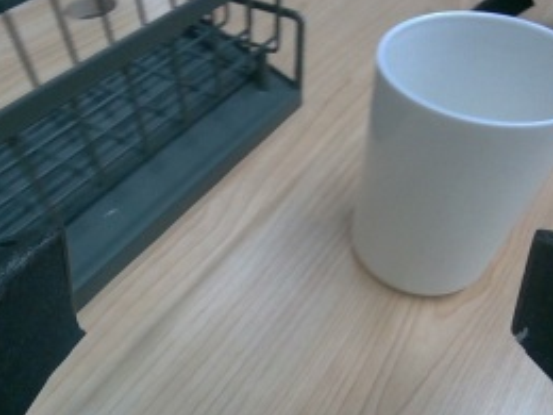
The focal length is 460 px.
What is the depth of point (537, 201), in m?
0.252
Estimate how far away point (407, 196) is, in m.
0.174
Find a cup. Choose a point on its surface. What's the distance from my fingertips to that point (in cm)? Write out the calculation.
Where the fingertips would meet: at (293, 256), depth: about 11.2 cm
Cup: at (468, 150), depth: about 14.6 cm
Ahead = object depth - fingertip depth = 14.6 - 11.2 = 3.4 cm
Right of the fingertips: about 5.9 cm
Down from the fingertips: about -3.2 cm
Total distance = sqrt(ahead^2 + right^2 + down^2) = sqrt(3.4^2 + 5.9^2 + (-3.2)^2) = 7.5 cm
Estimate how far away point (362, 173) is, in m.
0.198
